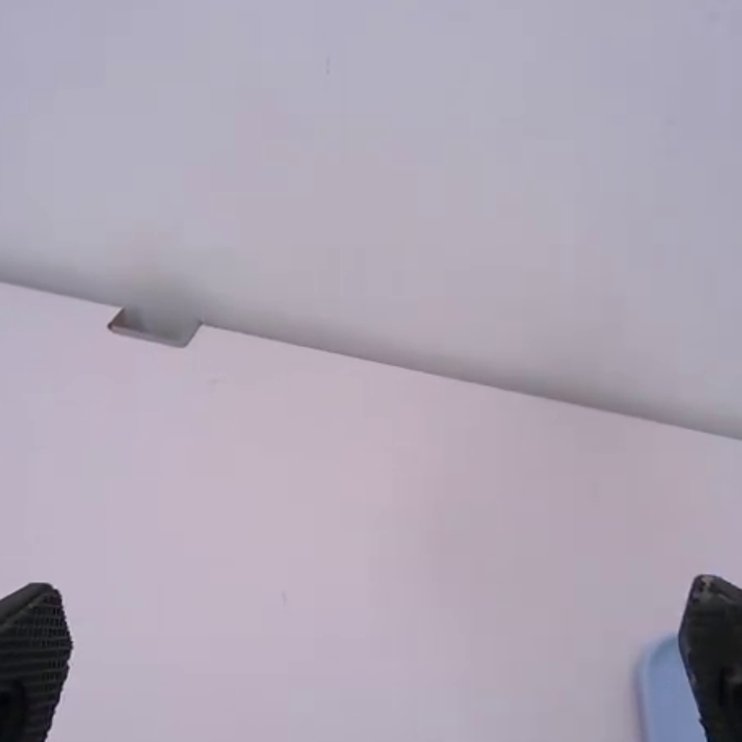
- Give me the side offset to the blue tray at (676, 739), measured from the fingertips. Answer in inches. Use signs: + is left.
= -5.7
- After going 2.8 inches forward, am I still short of the blue tray?
= yes
